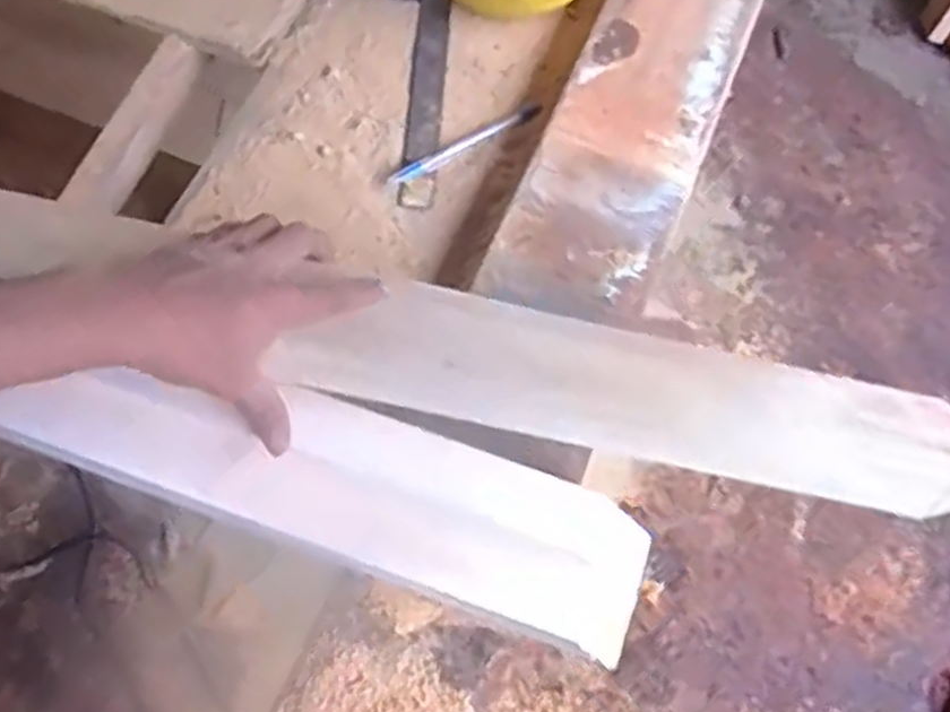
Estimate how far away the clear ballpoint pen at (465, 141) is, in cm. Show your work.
Edge pixels: (388, 182), (541, 109)
Actual span parallel to the image plane ≈ 13.6 cm
Span in the image = √((541 - 388)² + (182 - 109)²) = 170 px
Focal length ≈ 870 px
Distance = focal length × actual span / span in the image = 870 × 13.6 / 170 = 69.6 cm
